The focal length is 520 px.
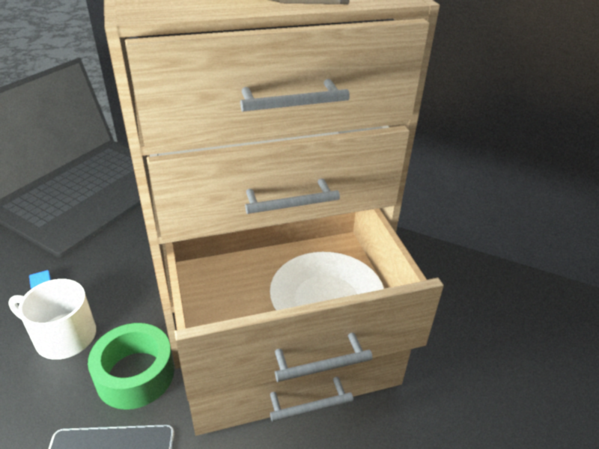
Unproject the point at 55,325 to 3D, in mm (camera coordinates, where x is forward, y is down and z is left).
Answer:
(710, 139, 334)

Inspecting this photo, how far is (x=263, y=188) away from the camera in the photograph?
1.884 ft

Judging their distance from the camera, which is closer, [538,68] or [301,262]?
[301,262]

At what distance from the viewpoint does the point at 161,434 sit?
65.9 cm

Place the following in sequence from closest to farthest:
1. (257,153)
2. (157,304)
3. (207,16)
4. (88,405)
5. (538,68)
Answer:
(207,16) < (257,153) < (88,405) < (157,304) < (538,68)

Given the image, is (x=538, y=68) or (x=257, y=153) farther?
(x=538, y=68)

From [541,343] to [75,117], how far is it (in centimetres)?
99.8

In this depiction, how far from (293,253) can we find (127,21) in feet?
1.30

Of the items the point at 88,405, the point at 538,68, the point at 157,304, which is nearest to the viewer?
the point at 88,405

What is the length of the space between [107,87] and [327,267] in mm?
978

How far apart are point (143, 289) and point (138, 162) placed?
1.282 ft

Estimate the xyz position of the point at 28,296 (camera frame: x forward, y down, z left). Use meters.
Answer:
(0.747, 0.104, 0.390)

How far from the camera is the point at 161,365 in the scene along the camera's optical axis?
691mm

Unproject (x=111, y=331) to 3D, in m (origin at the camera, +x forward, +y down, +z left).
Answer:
(0.732, 0.152, 0.266)

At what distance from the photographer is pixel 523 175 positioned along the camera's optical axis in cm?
103.2

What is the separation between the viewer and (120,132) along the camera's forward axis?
4.842 ft

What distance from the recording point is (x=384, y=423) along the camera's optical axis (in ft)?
2.25

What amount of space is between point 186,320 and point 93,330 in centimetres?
22.2

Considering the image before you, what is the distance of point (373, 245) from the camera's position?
0.72 meters

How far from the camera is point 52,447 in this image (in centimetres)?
64.2

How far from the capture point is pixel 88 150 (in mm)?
1148

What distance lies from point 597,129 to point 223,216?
0.72m
